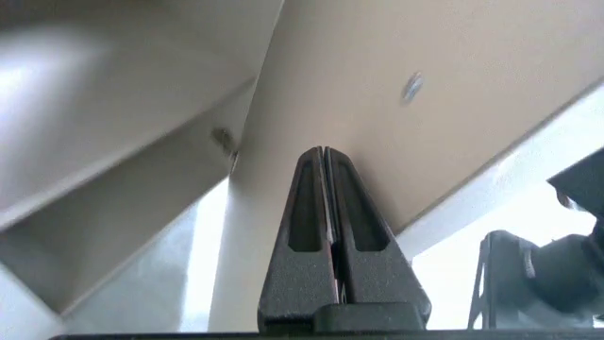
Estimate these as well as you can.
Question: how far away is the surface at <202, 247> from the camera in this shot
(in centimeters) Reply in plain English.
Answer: The surface at <202, 247> is at a depth of 69.1 cm.

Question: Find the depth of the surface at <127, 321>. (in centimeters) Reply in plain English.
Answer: In this image, the depth of the surface at <127, 321> is roughly 57.4 cm.

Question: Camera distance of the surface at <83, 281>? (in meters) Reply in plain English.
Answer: From the lens, the surface at <83, 281> is about 0.460 m away.

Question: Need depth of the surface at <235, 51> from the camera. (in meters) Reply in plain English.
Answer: Measured from the camera, the surface at <235, 51> is 0.493 m away.

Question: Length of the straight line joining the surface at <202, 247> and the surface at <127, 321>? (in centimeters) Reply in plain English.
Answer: In the real scene, the surface at <202, 247> and the surface at <127, 321> are separated by 19.4 cm, point to point.

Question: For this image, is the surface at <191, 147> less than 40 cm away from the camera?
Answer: No

